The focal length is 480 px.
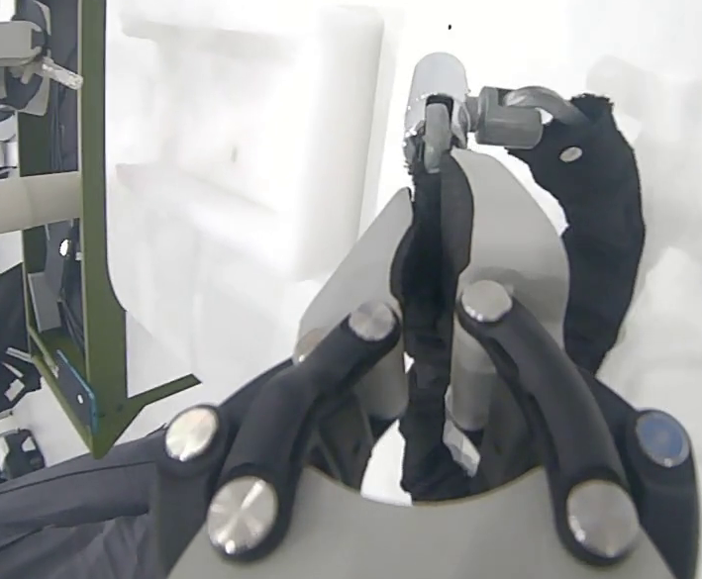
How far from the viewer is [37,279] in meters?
0.989

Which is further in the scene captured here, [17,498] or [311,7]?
[17,498]

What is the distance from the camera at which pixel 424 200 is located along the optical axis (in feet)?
0.365

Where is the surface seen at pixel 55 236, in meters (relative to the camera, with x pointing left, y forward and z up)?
(0.523, 0.914, 0.096)

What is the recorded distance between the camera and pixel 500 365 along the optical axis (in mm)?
79

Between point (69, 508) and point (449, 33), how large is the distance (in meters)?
1.001

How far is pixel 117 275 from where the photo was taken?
0.626m

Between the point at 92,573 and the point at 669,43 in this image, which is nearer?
the point at 669,43

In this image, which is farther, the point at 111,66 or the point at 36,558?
the point at 36,558

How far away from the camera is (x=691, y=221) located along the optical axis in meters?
0.172

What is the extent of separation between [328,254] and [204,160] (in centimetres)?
16.6

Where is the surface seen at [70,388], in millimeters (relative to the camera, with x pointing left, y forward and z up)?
(461, 891, -160)

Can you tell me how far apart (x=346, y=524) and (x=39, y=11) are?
0.306m

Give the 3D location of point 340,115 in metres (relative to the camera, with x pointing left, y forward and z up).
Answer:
(0.007, 0.260, 0.097)

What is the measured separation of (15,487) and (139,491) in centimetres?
19.7

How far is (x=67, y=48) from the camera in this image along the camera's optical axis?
77.2cm

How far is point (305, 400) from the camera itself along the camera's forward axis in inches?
3.10

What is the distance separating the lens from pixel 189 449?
78mm

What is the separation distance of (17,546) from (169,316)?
2.024 feet

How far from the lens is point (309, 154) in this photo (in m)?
0.260

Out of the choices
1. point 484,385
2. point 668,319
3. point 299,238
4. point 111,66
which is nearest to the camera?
point 484,385

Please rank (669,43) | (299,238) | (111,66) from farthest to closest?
(111,66), (299,238), (669,43)

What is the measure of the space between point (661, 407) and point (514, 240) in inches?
6.51
